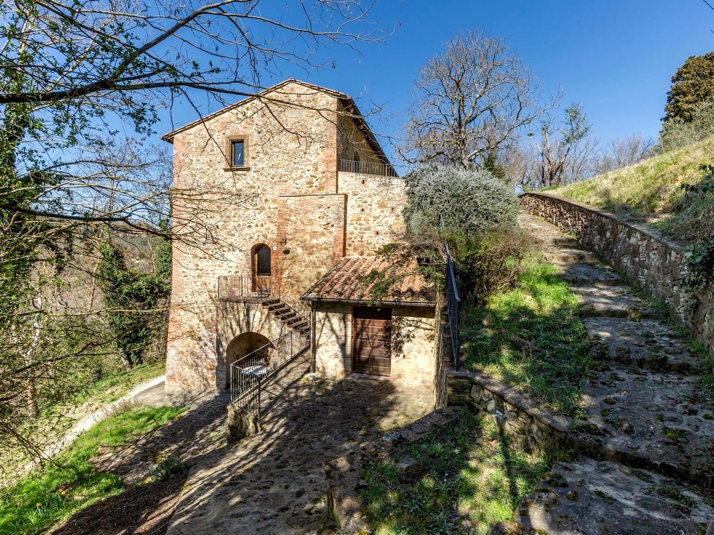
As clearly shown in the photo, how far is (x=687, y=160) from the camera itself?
7.77 meters

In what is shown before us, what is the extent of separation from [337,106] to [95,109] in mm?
8807

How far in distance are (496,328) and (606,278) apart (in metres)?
3.16

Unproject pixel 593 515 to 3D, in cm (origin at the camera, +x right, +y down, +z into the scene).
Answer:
(149, 156, 200)

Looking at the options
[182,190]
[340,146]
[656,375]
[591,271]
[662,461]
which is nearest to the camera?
[662,461]

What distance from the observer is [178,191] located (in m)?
4.37

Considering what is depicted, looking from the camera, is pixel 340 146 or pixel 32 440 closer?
pixel 32 440

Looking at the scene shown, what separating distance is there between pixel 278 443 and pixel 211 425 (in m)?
4.34

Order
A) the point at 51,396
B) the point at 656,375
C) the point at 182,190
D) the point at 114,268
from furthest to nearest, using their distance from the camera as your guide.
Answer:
the point at 114,268, the point at 51,396, the point at 182,190, the point at 656,375

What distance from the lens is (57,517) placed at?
253 inches

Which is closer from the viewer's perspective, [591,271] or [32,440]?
[32,440]

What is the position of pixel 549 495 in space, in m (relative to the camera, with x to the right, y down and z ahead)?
(1.34, 1.58, 2.22)

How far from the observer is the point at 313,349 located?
994cm

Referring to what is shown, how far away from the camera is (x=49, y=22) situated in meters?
3.12

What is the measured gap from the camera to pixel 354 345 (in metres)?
9.98

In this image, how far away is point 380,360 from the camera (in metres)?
9.84

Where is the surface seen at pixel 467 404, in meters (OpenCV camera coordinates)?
(1.39, 1.72, 4.08)

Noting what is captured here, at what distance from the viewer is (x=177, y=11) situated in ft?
10.5

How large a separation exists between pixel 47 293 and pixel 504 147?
19.1 meters

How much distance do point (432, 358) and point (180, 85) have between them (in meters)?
8.03

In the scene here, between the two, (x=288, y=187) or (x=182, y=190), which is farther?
(x=288, y=187)

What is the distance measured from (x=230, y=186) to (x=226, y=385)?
7.69 metres

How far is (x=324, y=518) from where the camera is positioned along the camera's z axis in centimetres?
421
